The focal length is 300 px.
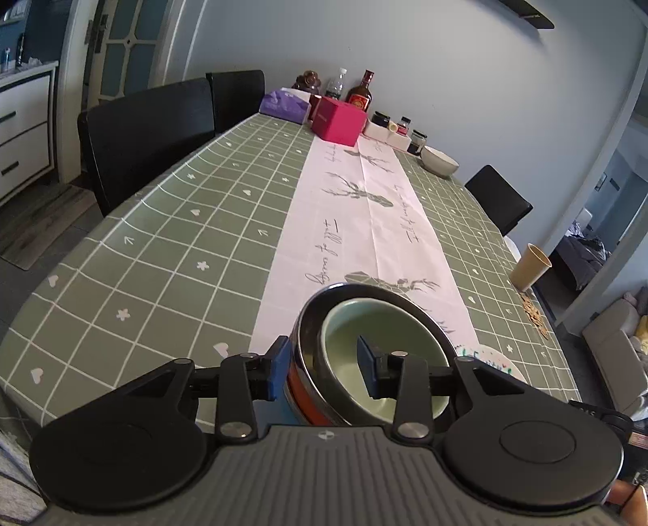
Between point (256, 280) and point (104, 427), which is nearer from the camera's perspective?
point (104, 427)

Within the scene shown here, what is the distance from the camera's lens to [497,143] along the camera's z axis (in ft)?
3.78

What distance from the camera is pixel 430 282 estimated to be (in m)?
0.46

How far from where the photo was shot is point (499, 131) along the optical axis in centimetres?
111.8

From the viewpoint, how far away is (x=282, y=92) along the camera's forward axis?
855 millimetres

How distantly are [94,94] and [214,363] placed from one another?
200.4 cm

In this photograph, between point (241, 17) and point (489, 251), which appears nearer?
point (489, 251)

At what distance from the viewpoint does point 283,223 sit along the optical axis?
17.54 inches

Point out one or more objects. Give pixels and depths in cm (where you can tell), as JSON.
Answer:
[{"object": "orange band", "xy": [301, 388]}, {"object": "brown liquor bottle", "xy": [360, 95], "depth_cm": 104.5}, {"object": "pale runner", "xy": [352, 226], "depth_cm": 50.8}, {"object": "pink box", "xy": [338, 119], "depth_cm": 81.5}, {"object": "purple tissue pack", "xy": [284, 102], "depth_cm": 86.3}, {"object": "white bowl", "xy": [439, 161], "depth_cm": 98.1}]

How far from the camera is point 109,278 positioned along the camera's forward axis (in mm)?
258

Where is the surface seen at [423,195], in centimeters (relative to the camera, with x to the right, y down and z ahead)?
(27.3, -20.6, 79.0)

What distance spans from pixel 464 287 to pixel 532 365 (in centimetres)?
18.9

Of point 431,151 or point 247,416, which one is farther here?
point 431,151

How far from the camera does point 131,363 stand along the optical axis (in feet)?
0.69

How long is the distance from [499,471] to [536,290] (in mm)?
3266

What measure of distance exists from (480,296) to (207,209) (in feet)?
1.56

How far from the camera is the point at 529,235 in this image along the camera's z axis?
4.711 feet

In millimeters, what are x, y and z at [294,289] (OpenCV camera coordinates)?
(-35, 24, 348)
